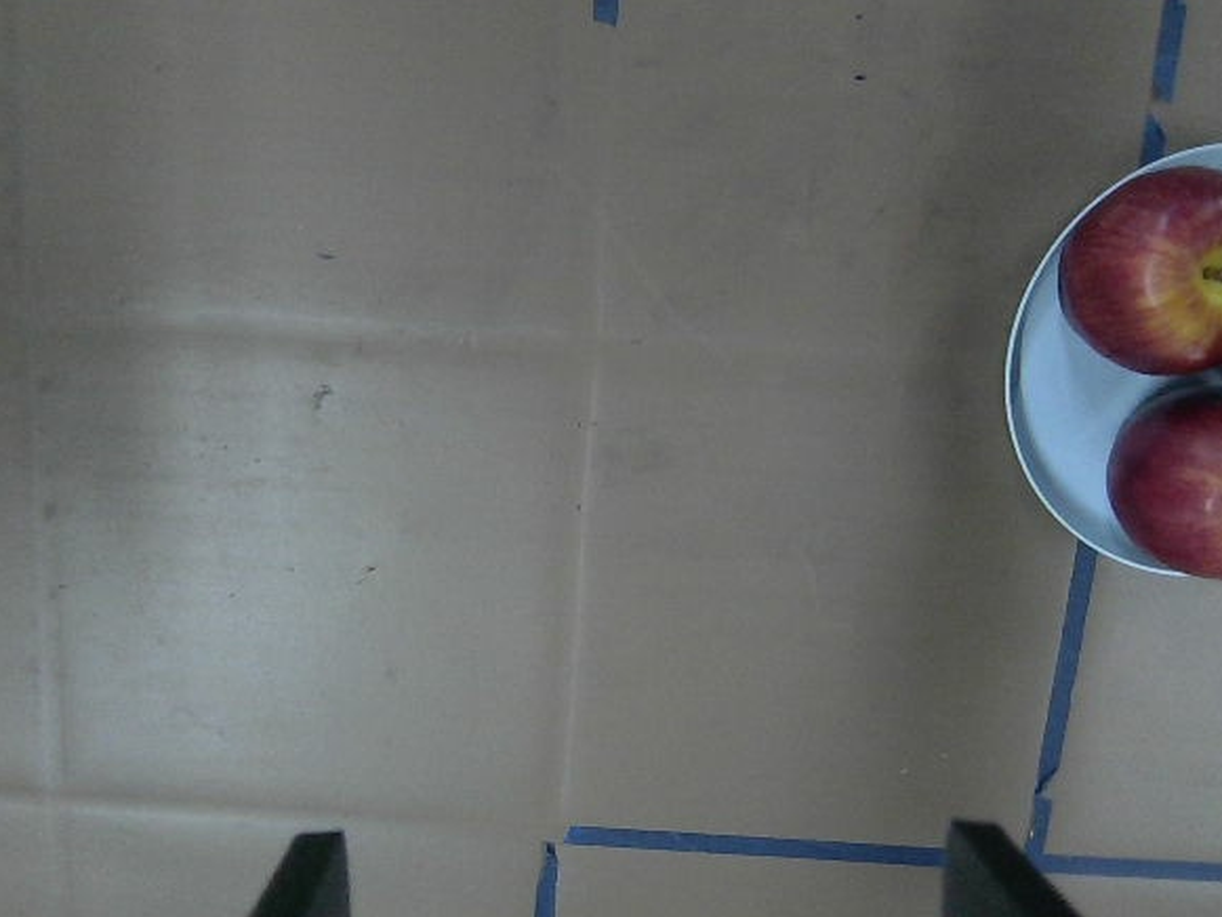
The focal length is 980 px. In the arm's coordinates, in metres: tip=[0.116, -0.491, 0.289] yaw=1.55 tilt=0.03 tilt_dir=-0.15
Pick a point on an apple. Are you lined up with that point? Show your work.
Apple: at (1149, 257)
Going straight down, the gripper lands at: (602, 546)
Offset right in the picture ≈ 0.198 m
Offset up in the picture ≈ 0.115 m
Picture right, in the arm's axes = (cos(yaw), sin(yaw)) = (cos(1.55), sin(1.55)) = (0.021, 1.000)
Picture up, in the arm's axes = (-sin(yaw), cos(yaw)) = (-1.000, 0.021)
Move = offset right · picture right + offset up · picture up = 0.198 · (0.021, 1.000) + 0.115 · (-1.000, 0.021) = (-0.111, 0.200) m
New position = tip + move = (0.116, -0.491) + (-0.111, 0.200) = (0.005, -0.291) m
Distance to move = √((-0.111)² + 0.200²) = 0.229 m
Lined up (within 0.02 m)? 0.229 ≥ 0.02, so no
